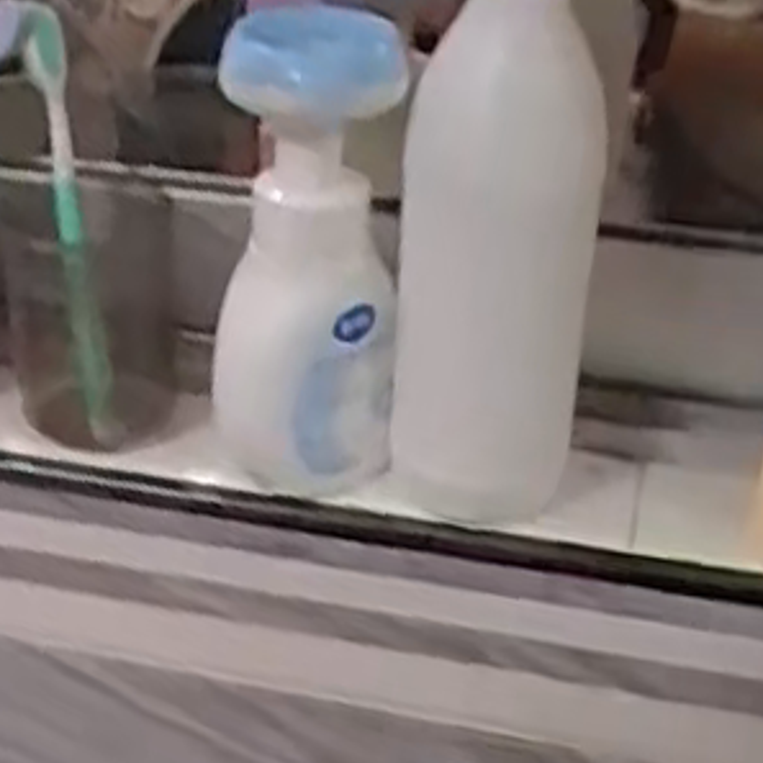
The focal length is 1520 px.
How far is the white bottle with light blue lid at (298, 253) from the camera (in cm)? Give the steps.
Opposite edges: (316, 4), (304, 494)
Physical size ≈ 20.4 cm
Size in pixels = √((316 - 304)² + (494 - 4)²) = 490 px
Depth = focal length × physical size / size in pixels = 1520 × 20.4 / 490 = 63.3 cm
